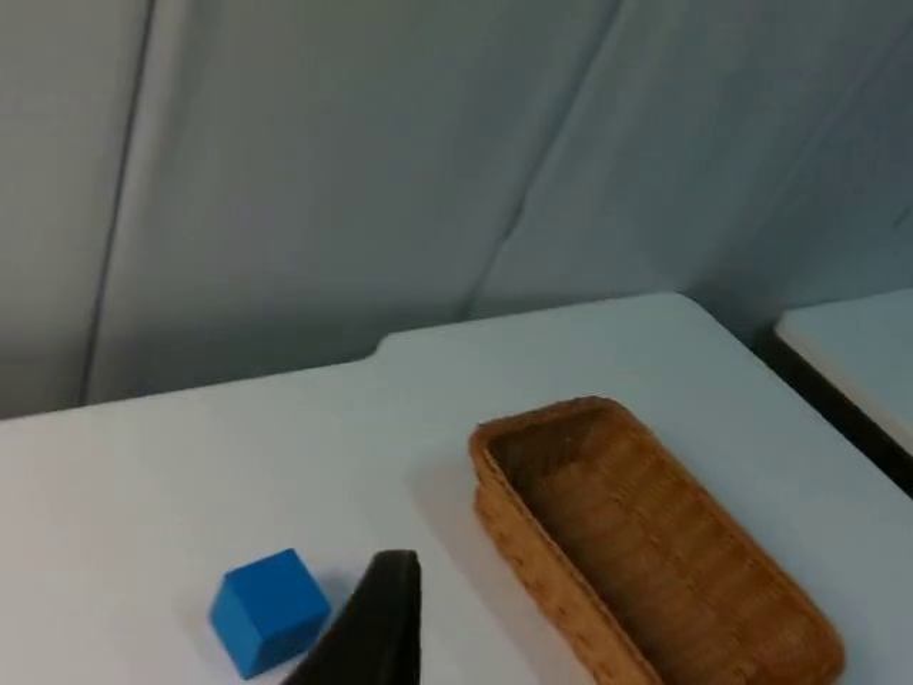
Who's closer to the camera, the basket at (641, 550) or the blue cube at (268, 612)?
The blue cube.
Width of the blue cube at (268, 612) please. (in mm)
Roughly 70 mm.
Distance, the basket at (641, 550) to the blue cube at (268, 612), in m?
Roughly 0.350 m.
